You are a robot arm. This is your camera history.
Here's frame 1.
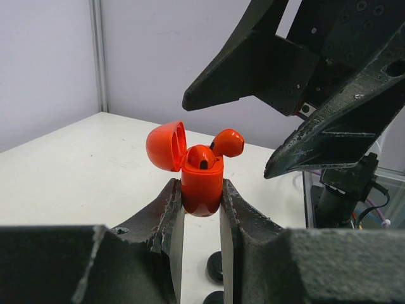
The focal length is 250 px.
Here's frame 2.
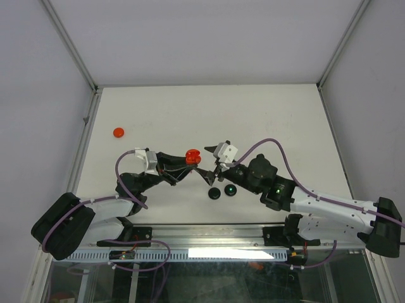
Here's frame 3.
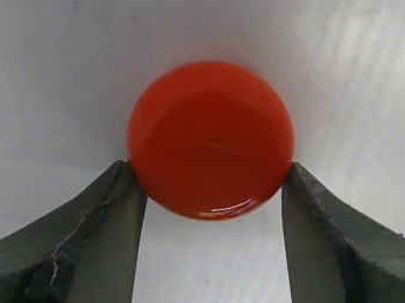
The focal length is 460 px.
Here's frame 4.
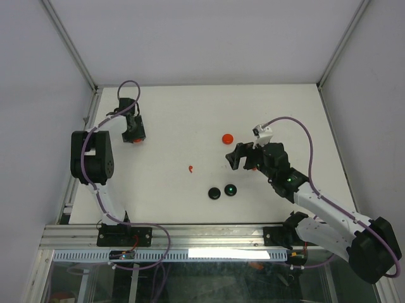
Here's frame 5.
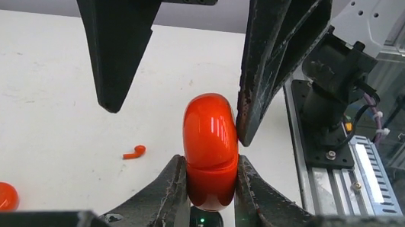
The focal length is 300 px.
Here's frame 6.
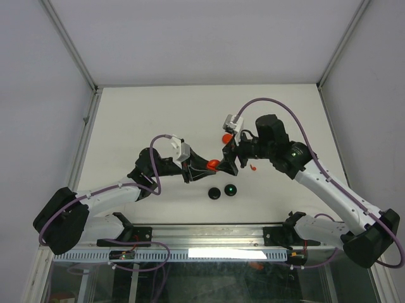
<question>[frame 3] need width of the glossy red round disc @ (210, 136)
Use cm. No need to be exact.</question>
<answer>5</answer>
